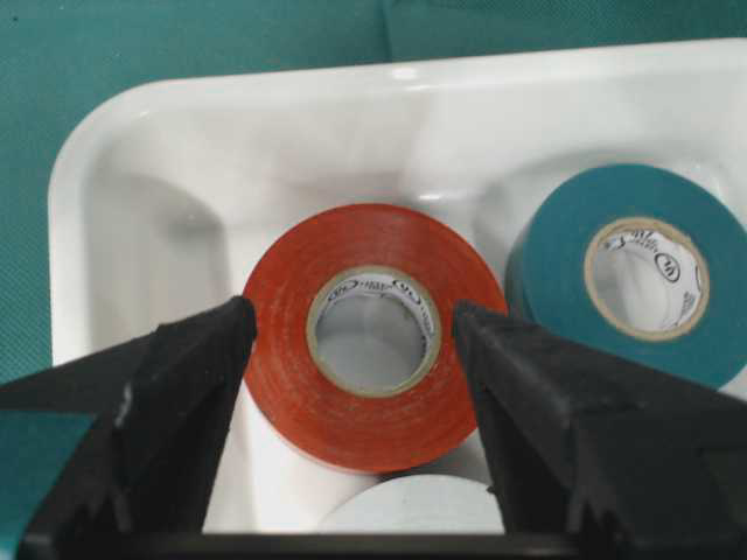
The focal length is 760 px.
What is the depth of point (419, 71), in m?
0.20
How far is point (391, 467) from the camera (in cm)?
18.9
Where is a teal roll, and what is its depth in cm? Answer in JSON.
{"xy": [630, 274], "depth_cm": 23.3}
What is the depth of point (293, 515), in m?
0.20
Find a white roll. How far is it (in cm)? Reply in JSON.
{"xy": [409, 509], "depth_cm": 18.8}
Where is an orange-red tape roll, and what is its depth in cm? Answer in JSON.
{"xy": [371, 331], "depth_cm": 22.1}
